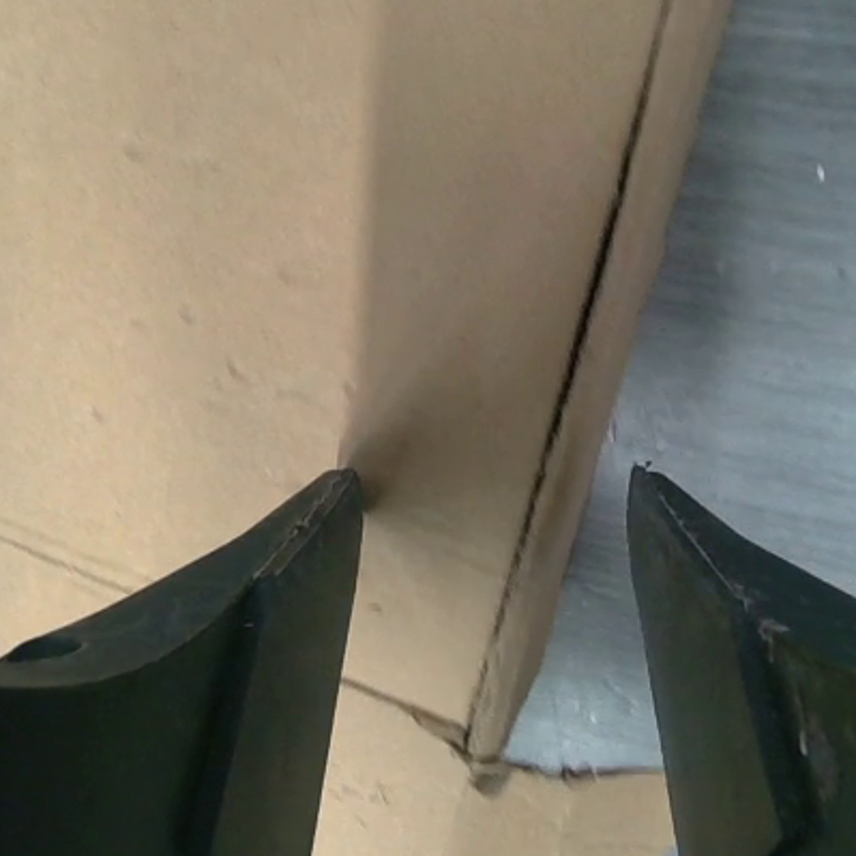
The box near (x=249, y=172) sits 9.1 cm from the gripper's fingertips.
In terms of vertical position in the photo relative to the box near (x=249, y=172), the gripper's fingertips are further down.
